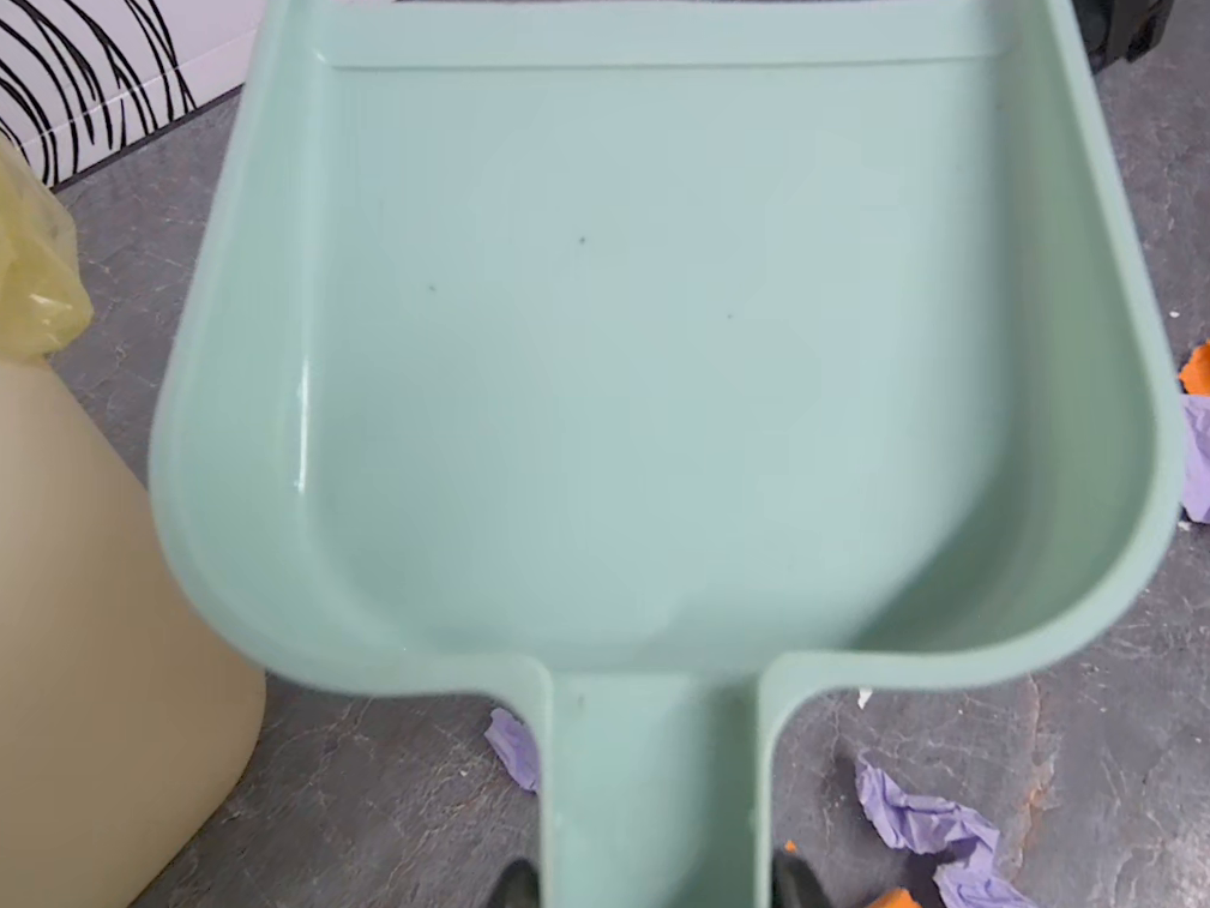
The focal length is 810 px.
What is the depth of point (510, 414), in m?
0.14
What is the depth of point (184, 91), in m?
0.55
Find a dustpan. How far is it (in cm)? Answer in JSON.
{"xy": [663, 304], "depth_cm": 14.2}
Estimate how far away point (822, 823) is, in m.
0.29
